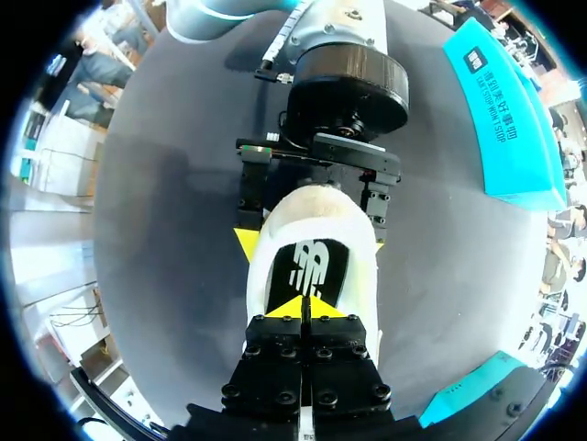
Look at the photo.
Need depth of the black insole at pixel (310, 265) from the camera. 15.3 centimeters from the camera.
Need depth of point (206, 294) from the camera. 18.3 centimeters from the camera.
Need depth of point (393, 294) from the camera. 20.1 centimeters from the camera.
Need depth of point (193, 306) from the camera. 18.1 centimeters from the camera.
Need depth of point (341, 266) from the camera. 15.0 centimeters from the camera.
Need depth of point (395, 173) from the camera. 14.2 centimeters from the camera.
